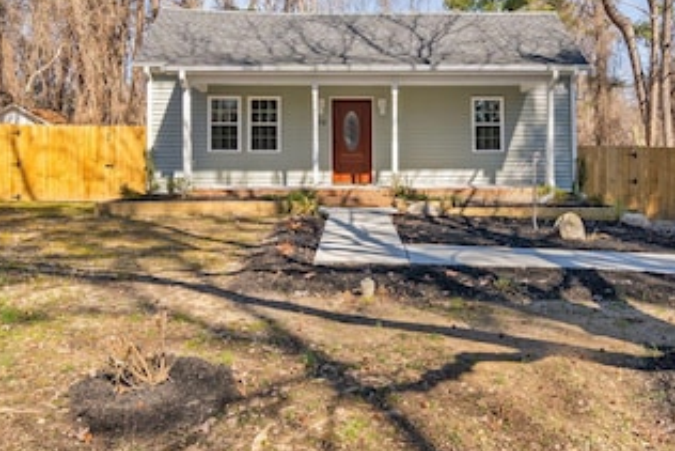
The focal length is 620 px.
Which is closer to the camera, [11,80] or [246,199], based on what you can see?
[246,199]

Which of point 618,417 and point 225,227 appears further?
point 225,227

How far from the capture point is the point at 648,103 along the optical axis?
19.2 m

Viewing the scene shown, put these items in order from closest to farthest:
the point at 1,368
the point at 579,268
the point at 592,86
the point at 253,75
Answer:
1. the point at 1,368
2. the point at 579,268
3. the point at 253,75
4. the point at 592,86

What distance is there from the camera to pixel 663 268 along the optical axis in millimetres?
7532

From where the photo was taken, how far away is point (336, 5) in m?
24.2

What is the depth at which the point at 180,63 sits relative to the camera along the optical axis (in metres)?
12.7

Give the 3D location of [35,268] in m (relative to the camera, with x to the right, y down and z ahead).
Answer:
(-3.36, 0.42, 7.35)

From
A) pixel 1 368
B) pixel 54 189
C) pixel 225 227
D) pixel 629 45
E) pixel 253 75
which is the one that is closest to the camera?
pixel 1 368

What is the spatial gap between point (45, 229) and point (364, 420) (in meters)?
8.35

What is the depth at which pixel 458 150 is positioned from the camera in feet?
45.0

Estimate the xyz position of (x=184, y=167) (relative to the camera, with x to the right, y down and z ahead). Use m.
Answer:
(-3.19, -1.28, 13.35)

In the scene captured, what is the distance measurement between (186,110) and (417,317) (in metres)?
8.79

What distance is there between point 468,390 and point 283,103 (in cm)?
1071

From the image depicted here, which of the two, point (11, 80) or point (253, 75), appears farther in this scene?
point (11, 80)

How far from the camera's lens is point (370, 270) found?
23.6 feet

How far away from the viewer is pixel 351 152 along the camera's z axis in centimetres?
1396

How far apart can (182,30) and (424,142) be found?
623 cm

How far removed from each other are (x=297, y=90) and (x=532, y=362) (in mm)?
10346

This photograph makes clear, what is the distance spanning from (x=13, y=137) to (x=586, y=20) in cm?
1915

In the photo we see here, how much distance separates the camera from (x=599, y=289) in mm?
6596

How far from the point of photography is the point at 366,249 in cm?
840

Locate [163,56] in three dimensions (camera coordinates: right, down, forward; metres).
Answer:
(-3.67, -3.63, 13.12)
